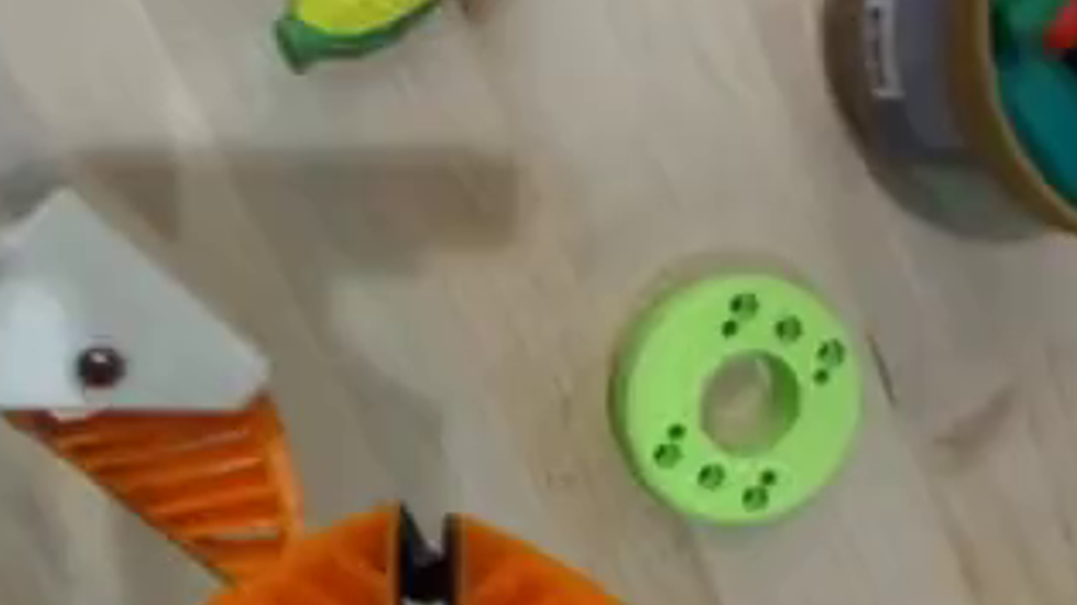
To pick up the green disc, how wide is it across (cm)?
9.0 cm
Tell me the distance between the camera and the green disc. (in cm)
42.9 cm
